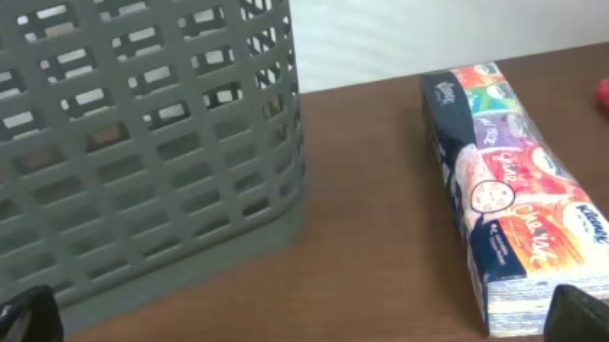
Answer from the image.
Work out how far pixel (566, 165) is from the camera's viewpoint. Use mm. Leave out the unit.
385

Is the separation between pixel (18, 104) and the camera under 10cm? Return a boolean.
false

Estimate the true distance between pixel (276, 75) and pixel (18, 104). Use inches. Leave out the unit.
5.8

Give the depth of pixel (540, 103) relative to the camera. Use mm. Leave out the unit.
479

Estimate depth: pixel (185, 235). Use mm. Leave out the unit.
335

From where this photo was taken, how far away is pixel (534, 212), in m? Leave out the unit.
0.266

